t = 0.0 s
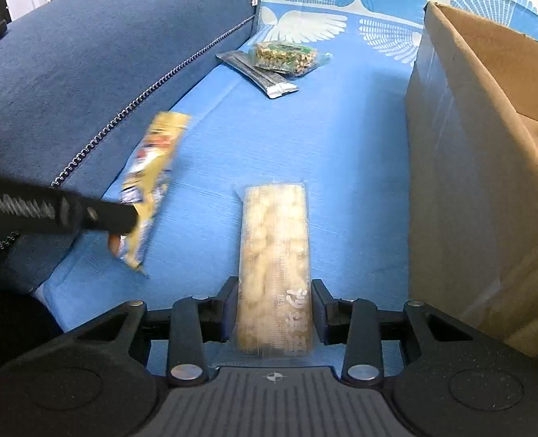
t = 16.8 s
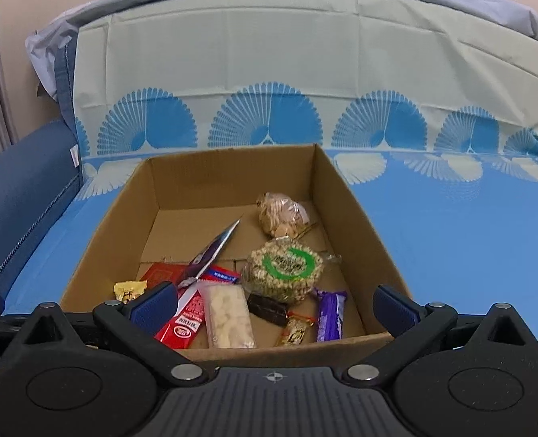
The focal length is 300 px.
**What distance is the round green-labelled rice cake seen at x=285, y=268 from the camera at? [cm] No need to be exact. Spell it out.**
thirty-one centimetres

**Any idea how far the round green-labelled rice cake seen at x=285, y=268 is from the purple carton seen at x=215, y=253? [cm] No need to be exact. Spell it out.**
ten centimetres

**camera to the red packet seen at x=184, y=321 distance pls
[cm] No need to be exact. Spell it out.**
thirty centimetres

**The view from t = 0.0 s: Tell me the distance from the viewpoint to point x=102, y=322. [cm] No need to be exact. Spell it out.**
eight centimetres

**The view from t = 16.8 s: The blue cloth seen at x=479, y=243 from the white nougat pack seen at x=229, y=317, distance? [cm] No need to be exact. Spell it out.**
forty-three centimetres

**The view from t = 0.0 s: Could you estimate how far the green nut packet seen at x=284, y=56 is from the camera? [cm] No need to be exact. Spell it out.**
thirty-two centimetres

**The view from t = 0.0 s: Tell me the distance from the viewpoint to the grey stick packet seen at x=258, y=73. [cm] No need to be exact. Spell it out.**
thirty-four centimetres

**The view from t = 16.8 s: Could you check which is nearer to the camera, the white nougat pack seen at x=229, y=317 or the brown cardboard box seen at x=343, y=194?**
the white nougat pack

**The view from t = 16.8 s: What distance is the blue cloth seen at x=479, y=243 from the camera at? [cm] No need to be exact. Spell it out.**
forty-two centimetres

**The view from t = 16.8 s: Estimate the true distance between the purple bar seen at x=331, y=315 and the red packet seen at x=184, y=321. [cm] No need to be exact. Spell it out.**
fifteen centimetres

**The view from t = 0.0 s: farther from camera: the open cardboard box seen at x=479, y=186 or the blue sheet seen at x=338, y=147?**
the blue sheet

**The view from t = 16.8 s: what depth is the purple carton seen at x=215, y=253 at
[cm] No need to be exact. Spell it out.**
thirty-seven centimetres

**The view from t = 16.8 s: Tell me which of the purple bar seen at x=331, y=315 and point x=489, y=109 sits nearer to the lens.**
the purple bar seen at x=331, y=315

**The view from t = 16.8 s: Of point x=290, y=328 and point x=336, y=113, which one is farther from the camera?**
point x=336, y=113

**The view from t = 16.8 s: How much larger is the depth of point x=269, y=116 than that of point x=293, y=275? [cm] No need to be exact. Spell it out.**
thirty-eight centimetres

